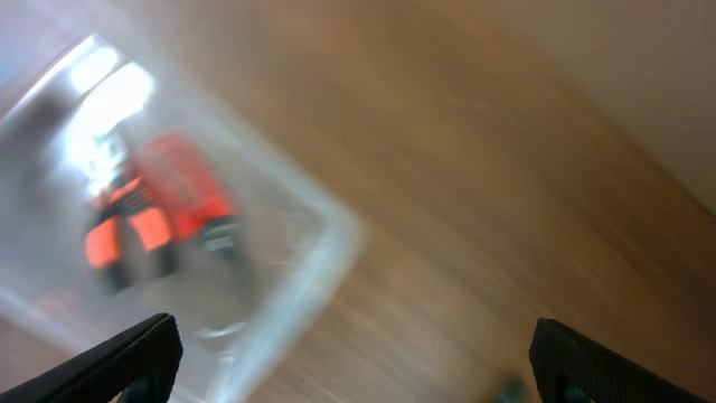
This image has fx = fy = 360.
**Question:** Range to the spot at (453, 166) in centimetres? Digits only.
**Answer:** 42.3

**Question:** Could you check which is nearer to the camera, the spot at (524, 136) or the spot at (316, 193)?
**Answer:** spot at (316, 193)

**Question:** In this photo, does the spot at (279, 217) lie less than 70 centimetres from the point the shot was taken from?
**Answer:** Yes

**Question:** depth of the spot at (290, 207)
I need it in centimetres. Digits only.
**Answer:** 37.7

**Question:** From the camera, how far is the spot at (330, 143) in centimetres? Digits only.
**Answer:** 39.1

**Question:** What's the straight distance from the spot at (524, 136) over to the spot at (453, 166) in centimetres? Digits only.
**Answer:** 10.6

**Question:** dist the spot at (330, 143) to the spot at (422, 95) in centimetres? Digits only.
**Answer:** 12.4

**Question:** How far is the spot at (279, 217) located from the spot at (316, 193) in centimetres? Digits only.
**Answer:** 4.6

